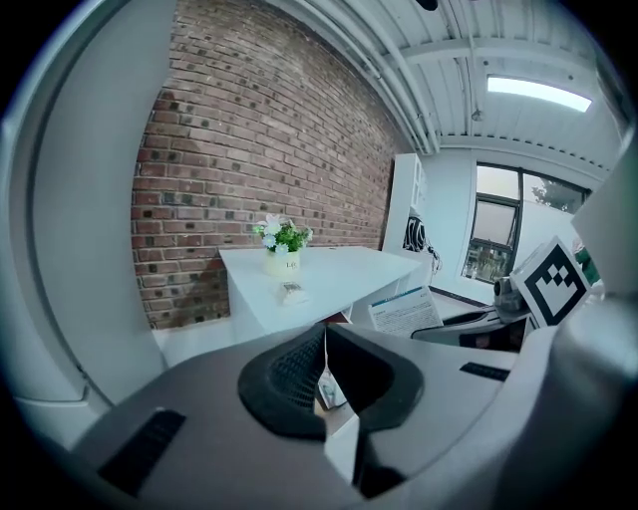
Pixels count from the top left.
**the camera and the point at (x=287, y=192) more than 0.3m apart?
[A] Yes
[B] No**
[A]

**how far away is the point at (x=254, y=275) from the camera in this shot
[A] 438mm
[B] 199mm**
[A]

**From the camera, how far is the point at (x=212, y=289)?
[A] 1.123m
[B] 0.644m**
[B]

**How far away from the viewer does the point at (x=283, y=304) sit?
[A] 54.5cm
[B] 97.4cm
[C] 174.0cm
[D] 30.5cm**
[D]

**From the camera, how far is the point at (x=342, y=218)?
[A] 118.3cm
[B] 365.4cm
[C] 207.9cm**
[A]

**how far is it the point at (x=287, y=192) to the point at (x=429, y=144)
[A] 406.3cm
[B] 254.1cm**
[B]

